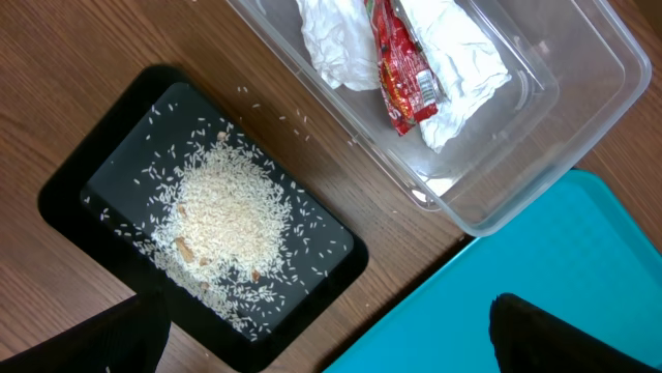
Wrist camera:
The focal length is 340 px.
Operator: Measure the gap from the fingertips to the black tray at (161,107).
Robot: I'd put it at 31.0cm.
Operator: Are my finger tips less than 11cm off from the red wrapper at (410,91)?
Robot: no
Operator: Which way is the teal tray at (573,258) from the gripper, left or right?
Robot: Looks like right.
Operator: Determine the axial distance between the fingertips and the teal tray at (573,258).
Robot: Approx. 23.8cm.
